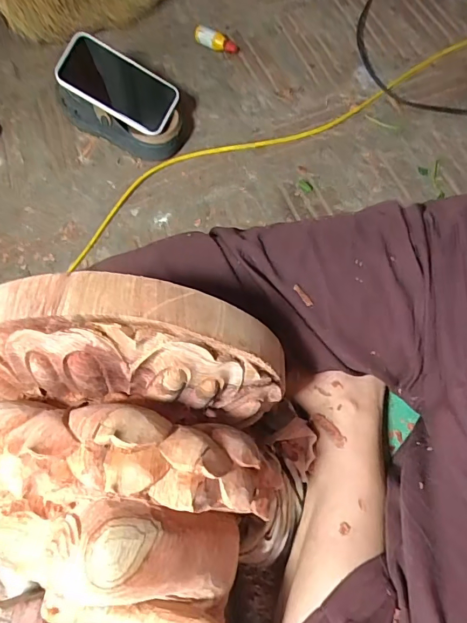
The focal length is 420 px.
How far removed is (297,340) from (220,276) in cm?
8.9

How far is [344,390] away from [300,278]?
12.4cm

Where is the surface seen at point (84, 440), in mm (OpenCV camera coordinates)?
(-80, 70, 228)

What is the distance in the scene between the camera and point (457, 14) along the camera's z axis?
681mm

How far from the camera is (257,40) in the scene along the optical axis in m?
0.690

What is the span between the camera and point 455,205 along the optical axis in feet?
1.277

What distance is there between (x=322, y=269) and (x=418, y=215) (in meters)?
0.108

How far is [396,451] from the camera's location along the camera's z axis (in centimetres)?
42.8

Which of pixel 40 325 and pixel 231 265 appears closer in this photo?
pixel 40 325

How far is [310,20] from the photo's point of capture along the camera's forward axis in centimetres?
69.6

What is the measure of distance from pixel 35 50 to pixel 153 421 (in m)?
0.777

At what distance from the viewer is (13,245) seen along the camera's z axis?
588mm

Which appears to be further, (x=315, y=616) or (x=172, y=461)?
(x=315, y=616)

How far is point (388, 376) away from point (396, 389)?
0.040 m

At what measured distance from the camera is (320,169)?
1.948ft

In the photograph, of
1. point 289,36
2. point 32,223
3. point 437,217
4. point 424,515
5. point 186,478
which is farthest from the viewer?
point 289,36

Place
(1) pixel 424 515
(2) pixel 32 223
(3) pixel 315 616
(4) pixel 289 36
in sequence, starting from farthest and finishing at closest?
(4) pixel 289 36 > (2) pixel 32 223 > (1) pixel 424 515 > (3) pixel 315 616

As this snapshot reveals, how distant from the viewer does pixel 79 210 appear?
594 millimetres

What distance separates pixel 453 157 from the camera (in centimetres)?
58.1

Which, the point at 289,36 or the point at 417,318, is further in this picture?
the point at 289,36

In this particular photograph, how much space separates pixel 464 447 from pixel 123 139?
21.50 inches

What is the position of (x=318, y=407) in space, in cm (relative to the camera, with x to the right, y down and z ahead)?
(8.3, 9.4, 41.1)

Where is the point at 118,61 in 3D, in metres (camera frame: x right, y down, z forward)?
(-0.156, -0.339, 0.573)
